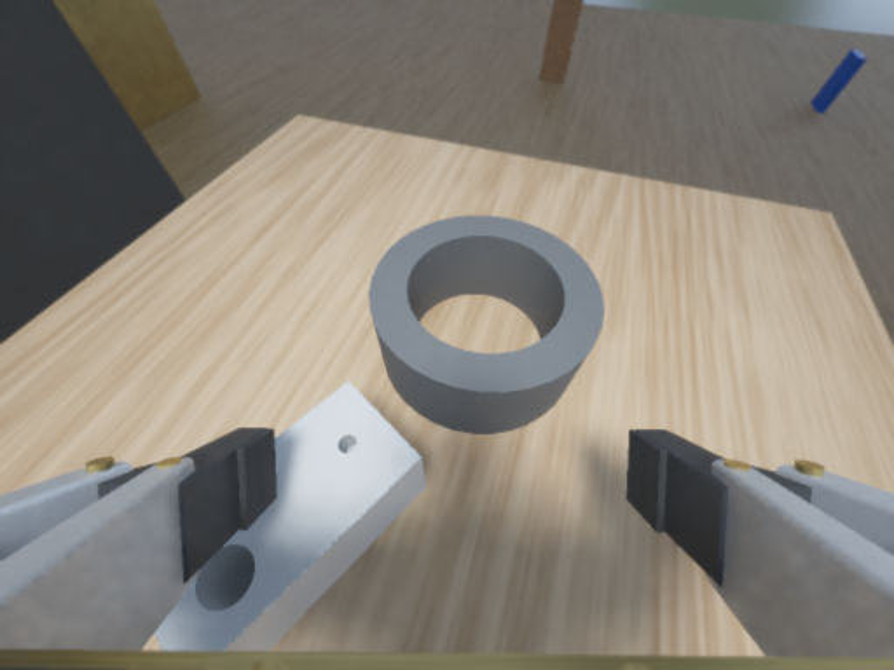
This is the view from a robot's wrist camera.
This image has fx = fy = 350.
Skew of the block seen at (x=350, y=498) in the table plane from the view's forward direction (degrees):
44 degrees
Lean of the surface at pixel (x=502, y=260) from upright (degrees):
0 degrees
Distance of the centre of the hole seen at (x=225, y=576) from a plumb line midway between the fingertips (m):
0.07 m
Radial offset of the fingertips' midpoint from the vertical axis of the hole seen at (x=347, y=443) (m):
0.04 m
